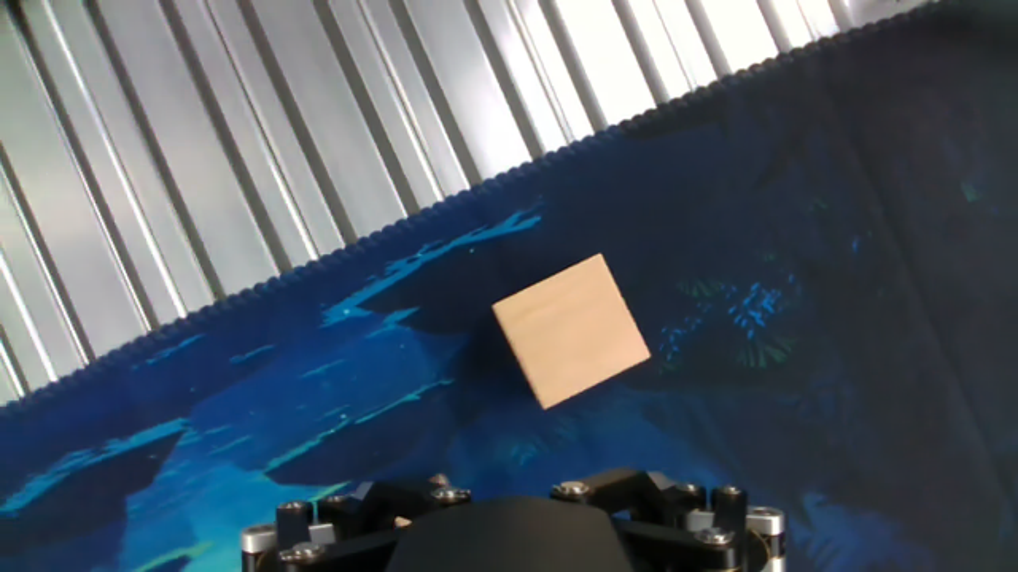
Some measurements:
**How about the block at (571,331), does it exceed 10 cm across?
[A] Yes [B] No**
[B]

